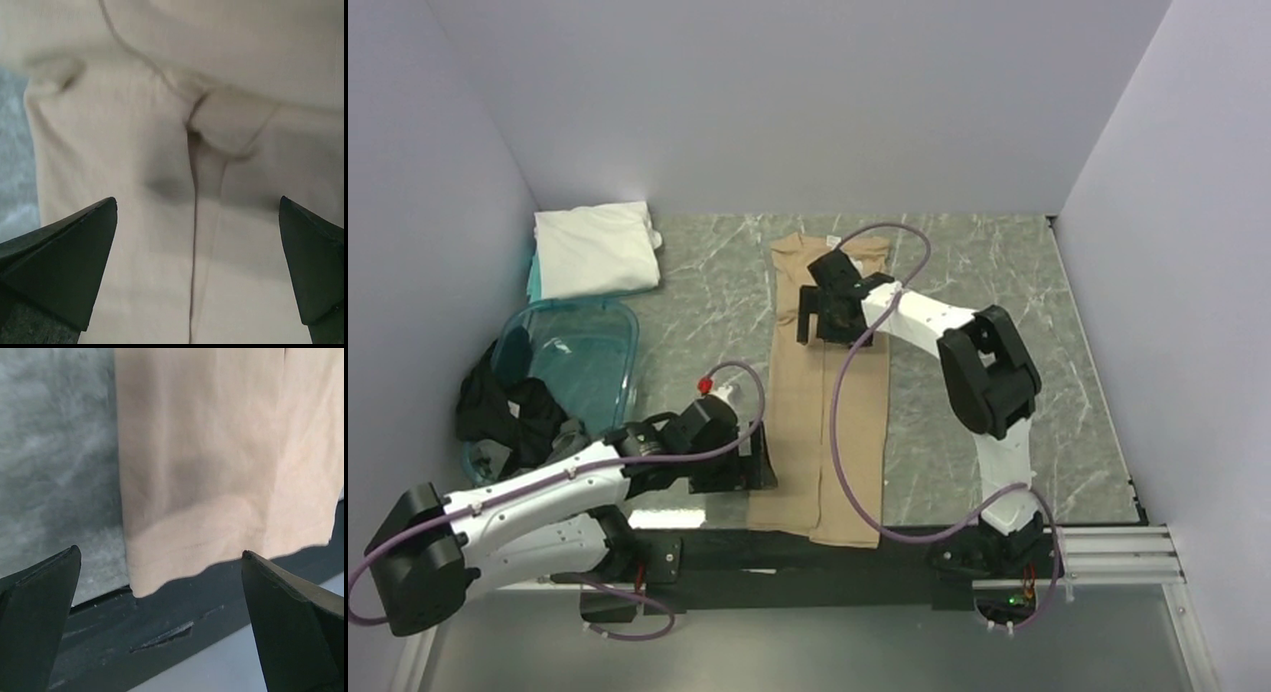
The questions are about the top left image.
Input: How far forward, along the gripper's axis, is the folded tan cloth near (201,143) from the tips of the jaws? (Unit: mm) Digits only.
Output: 29
